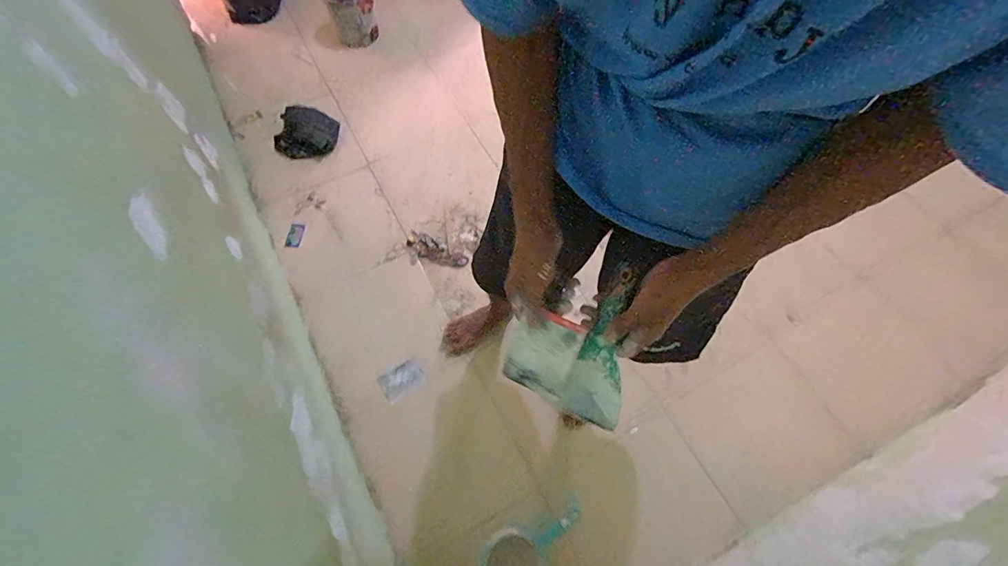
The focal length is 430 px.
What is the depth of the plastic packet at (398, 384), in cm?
122.7
